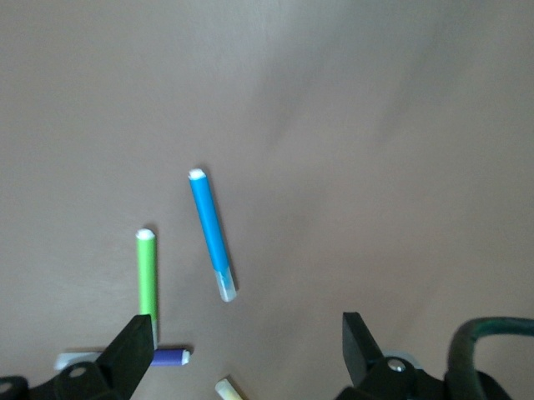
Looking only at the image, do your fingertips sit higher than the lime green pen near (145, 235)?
No.
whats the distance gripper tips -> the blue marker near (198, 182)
About 15.1 cm.
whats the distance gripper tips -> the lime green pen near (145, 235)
About 17.0 cm.
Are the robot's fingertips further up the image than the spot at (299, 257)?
No.
